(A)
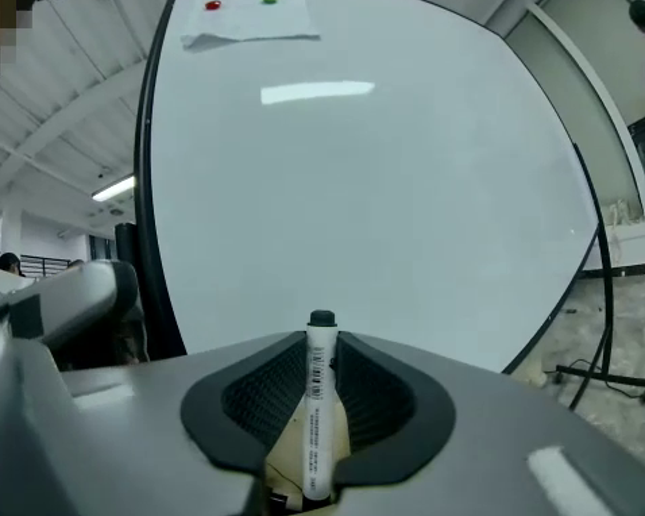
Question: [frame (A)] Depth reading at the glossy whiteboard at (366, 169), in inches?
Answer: roughly 7.3 inches

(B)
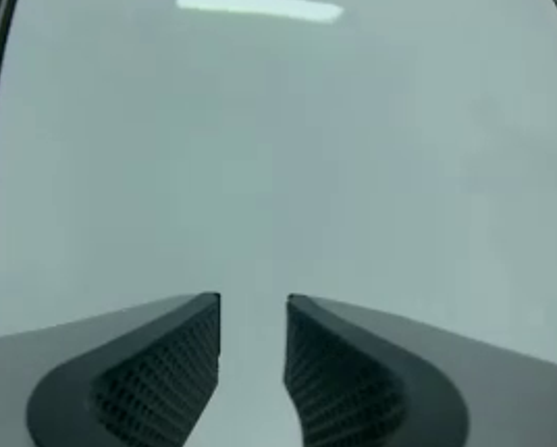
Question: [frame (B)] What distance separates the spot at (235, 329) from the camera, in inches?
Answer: roughly 7.3 inches

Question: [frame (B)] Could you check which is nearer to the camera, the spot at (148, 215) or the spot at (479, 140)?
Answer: the spot at (148, 215)

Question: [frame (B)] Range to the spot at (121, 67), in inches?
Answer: roughly 6.6 inches

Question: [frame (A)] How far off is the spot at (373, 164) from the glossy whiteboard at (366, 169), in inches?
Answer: roughly 0.4 inches

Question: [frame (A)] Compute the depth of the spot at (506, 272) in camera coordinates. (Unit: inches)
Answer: roughly 8.6 inches

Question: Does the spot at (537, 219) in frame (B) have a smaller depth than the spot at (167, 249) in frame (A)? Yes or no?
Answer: no

